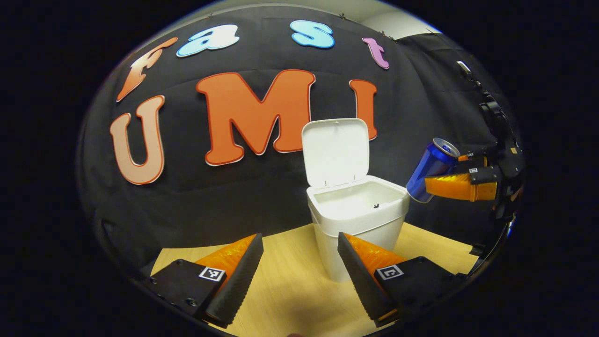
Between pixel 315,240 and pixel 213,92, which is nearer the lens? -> pixel 213,92
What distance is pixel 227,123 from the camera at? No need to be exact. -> 37 cm
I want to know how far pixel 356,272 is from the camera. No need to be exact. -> 8 cm
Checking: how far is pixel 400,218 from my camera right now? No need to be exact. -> 25 cm
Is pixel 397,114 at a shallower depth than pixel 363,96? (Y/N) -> N
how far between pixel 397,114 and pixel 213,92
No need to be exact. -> 82 cm
